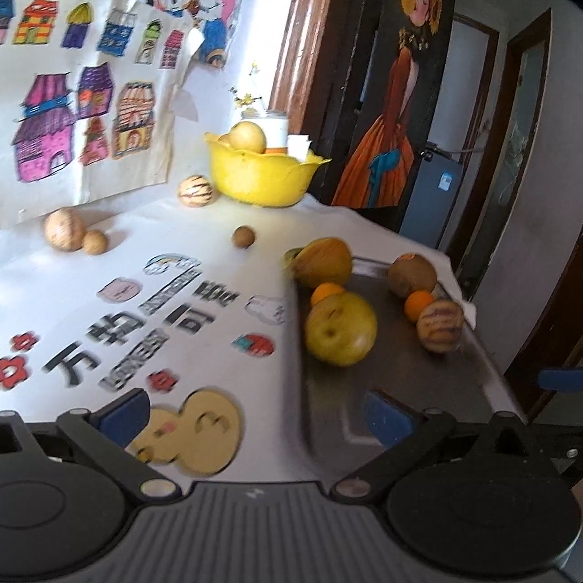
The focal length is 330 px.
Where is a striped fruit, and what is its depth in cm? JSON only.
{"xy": [195, 191], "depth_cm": 45.5}
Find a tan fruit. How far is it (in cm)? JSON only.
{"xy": [65, 229], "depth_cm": 28.4}
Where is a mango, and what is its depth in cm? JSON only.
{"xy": [321, 261], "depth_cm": 30.5}
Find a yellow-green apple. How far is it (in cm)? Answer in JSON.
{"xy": [341, 329], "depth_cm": 21.2}
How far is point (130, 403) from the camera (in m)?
0.115
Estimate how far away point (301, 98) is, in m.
0.543
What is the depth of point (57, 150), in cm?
26.5
